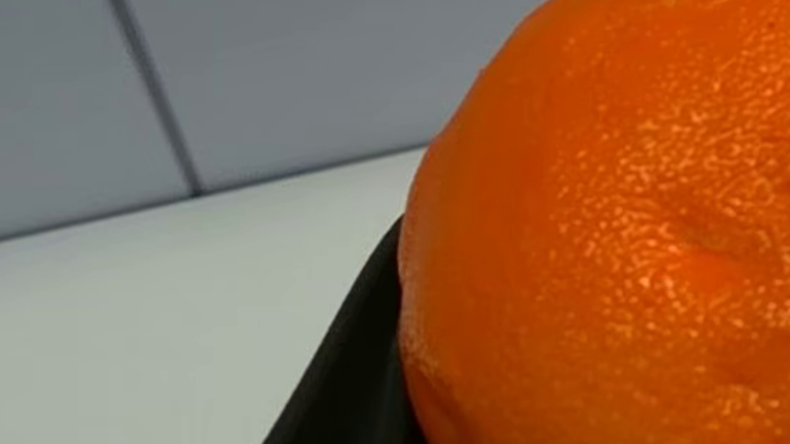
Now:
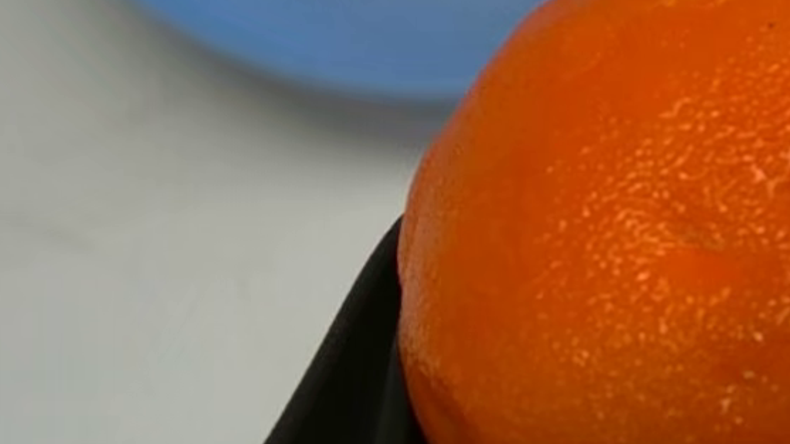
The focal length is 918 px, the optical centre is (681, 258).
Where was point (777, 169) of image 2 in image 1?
moved
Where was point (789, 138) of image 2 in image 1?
moved
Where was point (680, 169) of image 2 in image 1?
moved
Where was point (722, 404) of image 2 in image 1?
moved
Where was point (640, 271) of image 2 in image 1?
moved
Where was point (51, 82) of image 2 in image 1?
out of view
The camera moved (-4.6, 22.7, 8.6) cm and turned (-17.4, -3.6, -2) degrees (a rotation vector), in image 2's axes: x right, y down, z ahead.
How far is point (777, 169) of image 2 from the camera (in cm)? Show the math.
Same point in image 1: it moved, so can't triangulate
Depth by eye ≈ 6.5 cm
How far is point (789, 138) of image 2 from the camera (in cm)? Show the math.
Same point in image 1: it moved, so can't triangulate
Depth by eye ≈ 6.7 cm
